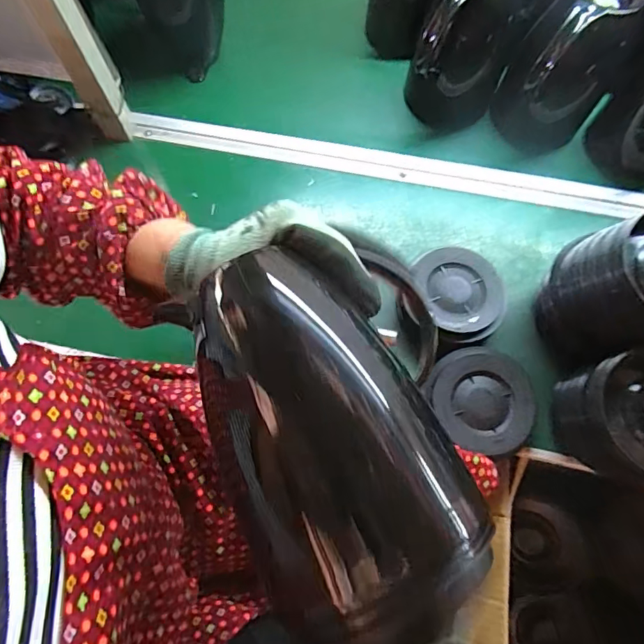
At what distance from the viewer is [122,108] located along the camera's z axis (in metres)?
0.633

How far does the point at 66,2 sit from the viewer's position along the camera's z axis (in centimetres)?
48.0

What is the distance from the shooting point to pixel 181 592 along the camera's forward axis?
1.272 ft

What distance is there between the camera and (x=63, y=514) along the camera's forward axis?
25.8 centimetres

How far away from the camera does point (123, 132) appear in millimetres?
660

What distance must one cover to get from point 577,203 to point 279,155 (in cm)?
42.2

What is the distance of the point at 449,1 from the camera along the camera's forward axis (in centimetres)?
51.8

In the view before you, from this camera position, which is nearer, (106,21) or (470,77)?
(470,77)

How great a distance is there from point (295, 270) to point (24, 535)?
20.3 centimetres

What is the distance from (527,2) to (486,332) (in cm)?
44.3

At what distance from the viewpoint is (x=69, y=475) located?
0.268 metres

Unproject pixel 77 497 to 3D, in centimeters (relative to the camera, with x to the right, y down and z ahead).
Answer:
(-13.8, 9.7, 26.8)

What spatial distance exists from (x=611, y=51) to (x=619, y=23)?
1.32 inches

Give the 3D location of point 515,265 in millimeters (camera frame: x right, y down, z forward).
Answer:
(252, -78, 629)

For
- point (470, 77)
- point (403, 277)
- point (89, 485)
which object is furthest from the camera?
point (470, 77)

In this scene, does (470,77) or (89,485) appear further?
(470,77)

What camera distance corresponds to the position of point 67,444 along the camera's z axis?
27.5 centimetres

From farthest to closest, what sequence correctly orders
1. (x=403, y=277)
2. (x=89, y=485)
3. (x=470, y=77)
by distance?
(x=470, y=77) → (x=403, y=277) → (x=89, y=485)

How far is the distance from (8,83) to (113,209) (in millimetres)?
529

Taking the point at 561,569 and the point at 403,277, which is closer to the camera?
the point at 403,277

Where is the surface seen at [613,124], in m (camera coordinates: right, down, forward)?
(0.388, -0.267, 0.631)

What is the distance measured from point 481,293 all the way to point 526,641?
52.6cm

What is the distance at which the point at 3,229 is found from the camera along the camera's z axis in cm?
33.3
